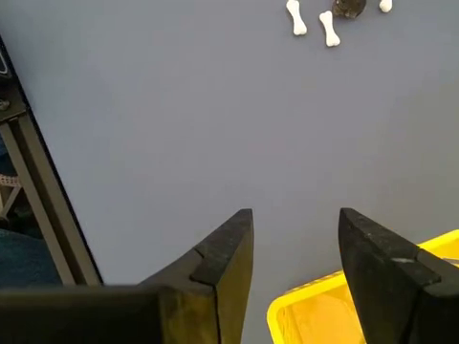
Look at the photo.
### State the gripper-frame displacement from the fingertips to the bright yellow bin near (312, 316). Roughly is fine.
That's 1 inch right, 4 inches down and 2 inches forward.

